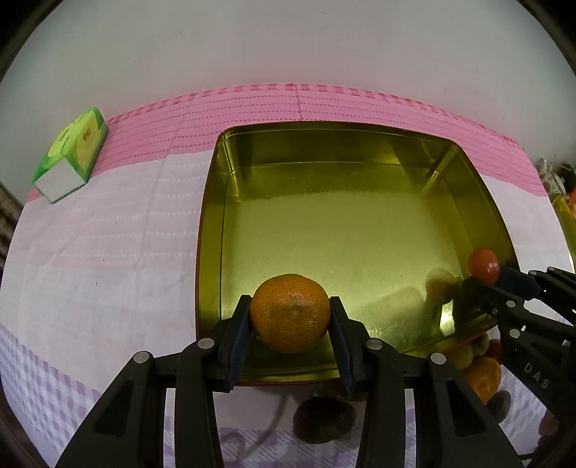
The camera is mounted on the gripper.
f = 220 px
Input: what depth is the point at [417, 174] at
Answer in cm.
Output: Approximately 20.2 cm.
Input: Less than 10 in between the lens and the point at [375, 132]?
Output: Yes.
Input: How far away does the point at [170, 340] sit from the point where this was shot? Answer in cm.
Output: Approximately 13.0 cm.
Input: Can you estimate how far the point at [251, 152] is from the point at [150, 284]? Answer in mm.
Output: Approximately 137 mm.
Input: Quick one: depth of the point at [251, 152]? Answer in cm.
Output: Approximately 17.7 cm.
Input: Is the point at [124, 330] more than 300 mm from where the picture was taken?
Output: No.
